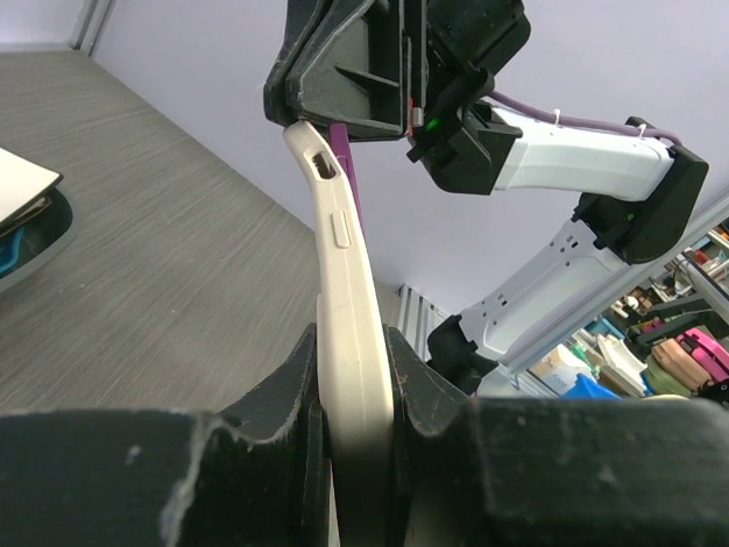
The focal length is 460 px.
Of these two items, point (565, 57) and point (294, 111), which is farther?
point (565, 57)

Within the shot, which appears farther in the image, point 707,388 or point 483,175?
point 707,388

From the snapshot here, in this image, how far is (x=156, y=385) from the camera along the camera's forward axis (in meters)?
0.427

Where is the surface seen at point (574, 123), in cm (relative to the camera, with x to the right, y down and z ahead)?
(18.8, -13.3, 40.4)

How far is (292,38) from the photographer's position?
19.5 cm

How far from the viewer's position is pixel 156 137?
0.730 metres

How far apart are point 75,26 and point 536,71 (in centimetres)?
76.7

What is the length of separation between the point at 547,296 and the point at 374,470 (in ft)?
1.632

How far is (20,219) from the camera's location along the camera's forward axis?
39.0cm

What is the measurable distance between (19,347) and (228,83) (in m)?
0.578

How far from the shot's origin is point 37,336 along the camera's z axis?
38.8 centimetres

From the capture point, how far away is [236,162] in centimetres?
85.3

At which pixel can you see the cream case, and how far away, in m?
[346,299], 0.097 m

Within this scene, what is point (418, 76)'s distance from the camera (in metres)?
0.244

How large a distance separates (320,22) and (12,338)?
14.11 inches

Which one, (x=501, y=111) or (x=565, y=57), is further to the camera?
(x=565, y=57)

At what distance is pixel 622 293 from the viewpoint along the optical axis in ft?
2.637

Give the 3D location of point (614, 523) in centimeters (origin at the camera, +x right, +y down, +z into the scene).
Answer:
(1.6, 1.6, 2.9)
